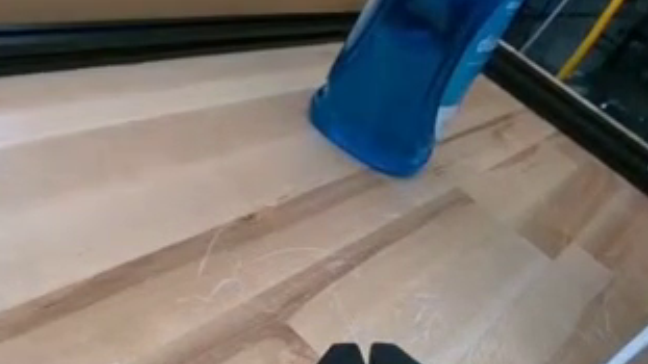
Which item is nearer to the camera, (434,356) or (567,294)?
(434,356)

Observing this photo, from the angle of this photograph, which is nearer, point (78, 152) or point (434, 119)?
point (78, 152)

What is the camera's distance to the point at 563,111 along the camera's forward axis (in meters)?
0.764

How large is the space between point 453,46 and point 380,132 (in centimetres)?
7.4

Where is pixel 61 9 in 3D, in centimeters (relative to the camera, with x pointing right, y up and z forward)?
(-19.0, 12.4, 49.2)

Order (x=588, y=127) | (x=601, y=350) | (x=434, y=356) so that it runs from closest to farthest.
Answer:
(x=434, y=356), (x=601, y=350), (x=588, y=127)

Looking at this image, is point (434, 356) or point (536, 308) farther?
point (536, 308)

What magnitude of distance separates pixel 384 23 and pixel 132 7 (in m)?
0.220

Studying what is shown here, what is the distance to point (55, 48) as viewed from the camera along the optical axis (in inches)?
15.82

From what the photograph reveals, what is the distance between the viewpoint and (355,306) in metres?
0.350

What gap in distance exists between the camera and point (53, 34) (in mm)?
414

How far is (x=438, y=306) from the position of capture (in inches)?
15.11

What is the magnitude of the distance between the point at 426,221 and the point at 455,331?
0.101 m

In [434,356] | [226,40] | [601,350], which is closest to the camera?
[434,356]

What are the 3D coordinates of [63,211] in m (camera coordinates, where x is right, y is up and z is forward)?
(-0.123, -0.014, 0.312)

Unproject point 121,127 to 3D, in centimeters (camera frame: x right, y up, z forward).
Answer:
(-11.7, 3.1, 38.8)

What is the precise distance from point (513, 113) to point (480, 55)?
30.1 cm

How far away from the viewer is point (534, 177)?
61.1cm

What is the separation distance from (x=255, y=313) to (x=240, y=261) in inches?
1.36

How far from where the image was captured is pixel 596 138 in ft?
2.432

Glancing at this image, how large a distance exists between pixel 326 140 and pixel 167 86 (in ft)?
0.380

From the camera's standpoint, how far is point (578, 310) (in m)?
0.452

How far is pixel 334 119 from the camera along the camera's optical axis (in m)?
0.483
